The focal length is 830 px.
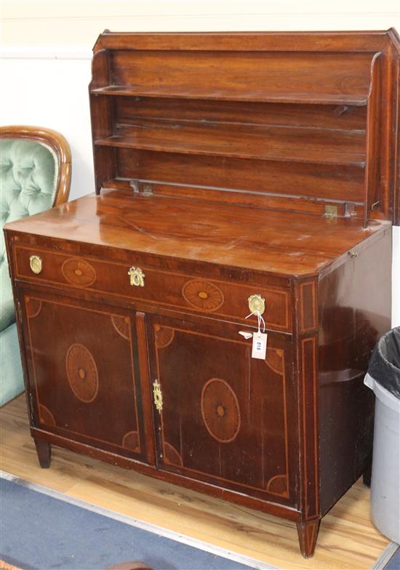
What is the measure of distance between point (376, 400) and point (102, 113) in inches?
54.3

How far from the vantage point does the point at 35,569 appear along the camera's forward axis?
99.5 inches

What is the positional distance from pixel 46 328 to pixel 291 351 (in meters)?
0.92

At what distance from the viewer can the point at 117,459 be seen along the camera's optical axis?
2795mm

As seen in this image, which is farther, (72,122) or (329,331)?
(72,122)

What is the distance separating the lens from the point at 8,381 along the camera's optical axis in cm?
307

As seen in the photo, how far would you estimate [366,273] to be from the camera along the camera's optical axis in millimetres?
2498

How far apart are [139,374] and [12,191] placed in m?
1.07

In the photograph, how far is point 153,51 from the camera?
111 inches

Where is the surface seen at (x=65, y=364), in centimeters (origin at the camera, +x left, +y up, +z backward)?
(45, -27, -279)

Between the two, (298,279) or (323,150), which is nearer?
(298,279)

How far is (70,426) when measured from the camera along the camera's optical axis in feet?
9.43

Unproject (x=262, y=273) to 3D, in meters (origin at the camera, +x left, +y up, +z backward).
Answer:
(-0.17, 0.03, -2.22)

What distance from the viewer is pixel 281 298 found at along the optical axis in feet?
7.30

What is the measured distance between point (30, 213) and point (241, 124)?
955 mm

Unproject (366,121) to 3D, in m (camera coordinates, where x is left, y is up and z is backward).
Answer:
(-0.50, 0.49, -2.48)

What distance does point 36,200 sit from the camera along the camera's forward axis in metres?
3.20

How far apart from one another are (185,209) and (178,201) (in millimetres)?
107

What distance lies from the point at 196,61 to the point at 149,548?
5.20 ft

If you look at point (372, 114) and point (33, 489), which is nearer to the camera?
point (372, 114)

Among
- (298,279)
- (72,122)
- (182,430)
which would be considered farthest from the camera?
(72,122)

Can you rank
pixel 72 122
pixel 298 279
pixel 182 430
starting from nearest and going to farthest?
pixel 298 279 → pixel 182 430 → pixel 72 122

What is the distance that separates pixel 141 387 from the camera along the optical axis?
2637 mm
